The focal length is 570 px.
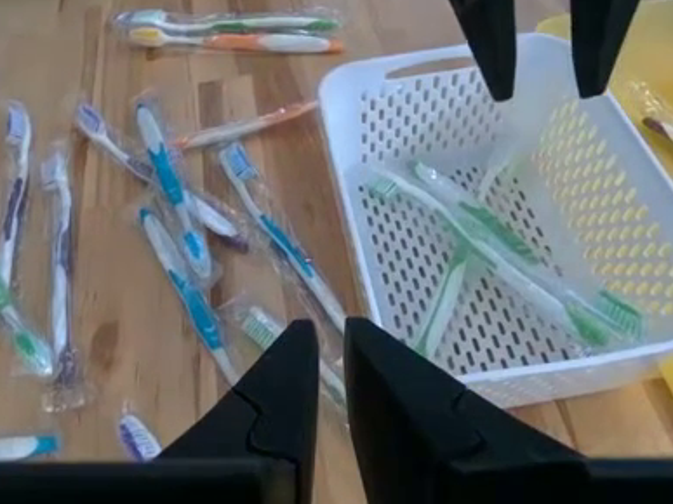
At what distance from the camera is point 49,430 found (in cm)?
29.4

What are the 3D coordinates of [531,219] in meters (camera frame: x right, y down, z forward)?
(0.119, -0.020, 0.360)

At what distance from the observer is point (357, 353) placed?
0.090 metres

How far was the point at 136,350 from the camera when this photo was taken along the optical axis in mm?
320

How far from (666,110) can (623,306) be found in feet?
0.692

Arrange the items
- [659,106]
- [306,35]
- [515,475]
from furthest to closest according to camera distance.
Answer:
1. [306,35]
2. [659,106]
3. [515,475]

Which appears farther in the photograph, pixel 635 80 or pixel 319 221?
pixel 635 80

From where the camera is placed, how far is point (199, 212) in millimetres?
364

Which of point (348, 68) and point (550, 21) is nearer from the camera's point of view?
point (348, 68)

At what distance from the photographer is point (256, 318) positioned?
32.5 centimetres

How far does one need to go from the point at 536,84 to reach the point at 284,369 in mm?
319

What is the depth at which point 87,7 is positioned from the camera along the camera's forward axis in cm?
50.9

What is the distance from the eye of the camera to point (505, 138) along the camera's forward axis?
0.382 metres

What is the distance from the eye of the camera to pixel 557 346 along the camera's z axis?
0.314 m

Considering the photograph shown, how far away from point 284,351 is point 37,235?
339 mm

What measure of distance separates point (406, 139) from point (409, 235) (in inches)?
2.56

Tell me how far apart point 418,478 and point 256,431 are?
0.77 inches

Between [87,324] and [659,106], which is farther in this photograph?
[659,106]

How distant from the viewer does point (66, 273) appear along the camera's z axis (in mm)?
347

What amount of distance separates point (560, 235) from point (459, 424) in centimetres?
31.2

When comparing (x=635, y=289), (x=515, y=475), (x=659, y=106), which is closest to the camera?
(x=515, y=475)

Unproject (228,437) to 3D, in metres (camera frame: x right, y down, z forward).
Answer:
(-0.012, 0.020, 0.061)

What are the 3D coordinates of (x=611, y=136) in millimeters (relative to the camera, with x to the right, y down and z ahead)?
(140, -60, 301)
